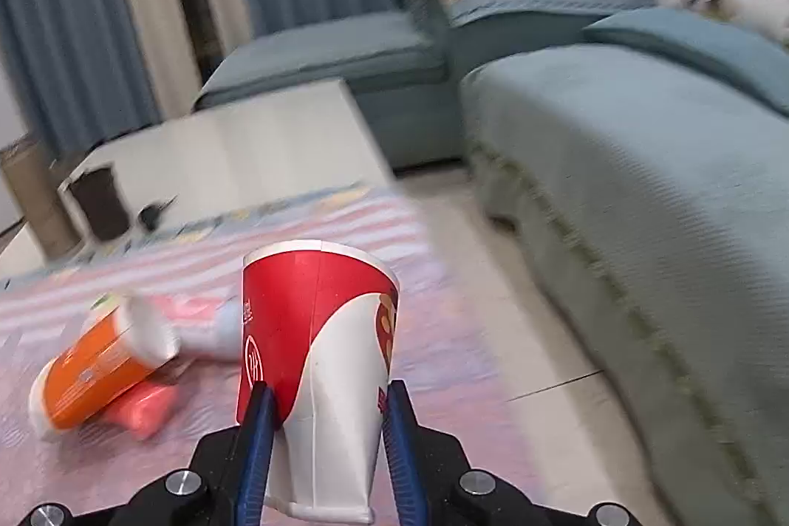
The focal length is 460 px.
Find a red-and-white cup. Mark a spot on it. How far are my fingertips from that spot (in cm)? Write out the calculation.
Where the fingertips would meet: pixel (335, 414), depth ≈ 12.9 cm
Red-and-white cup: pixel (318, 303), depth ≈ 12.1 cm
Ahead = object depth - fingertip depth = 12.1 - 12.9 = -0.8 cm
Right of the fingertips ≈ -0.5 cm
Down from the fingertips ≈ -3.3 cm
Distance = sqrt(ahead^2 + right^2 + down^2) = sqrt((-0.8)^2 + (-0.5)^2 + (-3.3)^2) = 3.4 cm
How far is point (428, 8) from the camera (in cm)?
109.2
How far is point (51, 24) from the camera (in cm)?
173.2
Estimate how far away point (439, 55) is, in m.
1.13
